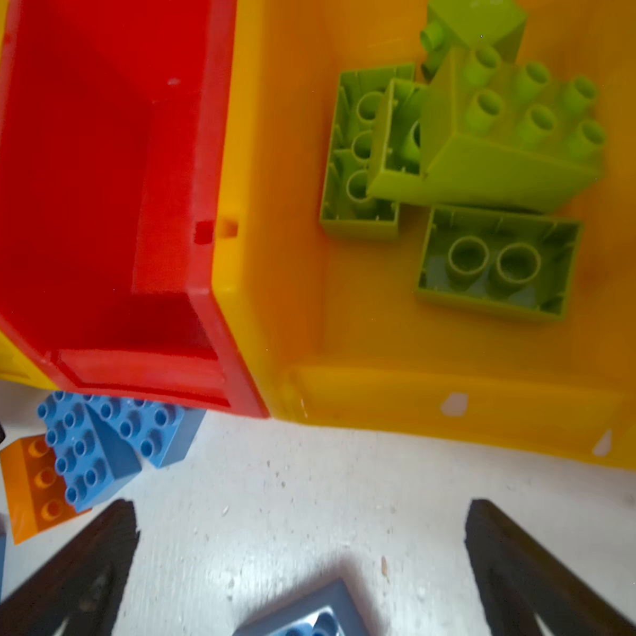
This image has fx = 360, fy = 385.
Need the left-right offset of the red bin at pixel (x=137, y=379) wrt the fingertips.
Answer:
Close to 76 millimeters left.
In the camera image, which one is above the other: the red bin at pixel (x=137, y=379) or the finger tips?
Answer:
The red bin at pixel (x=137, y=379) appears above the finger tips in the camera image.
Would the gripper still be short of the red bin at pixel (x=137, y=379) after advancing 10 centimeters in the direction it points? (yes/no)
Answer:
no
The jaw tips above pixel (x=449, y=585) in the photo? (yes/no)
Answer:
Yes.
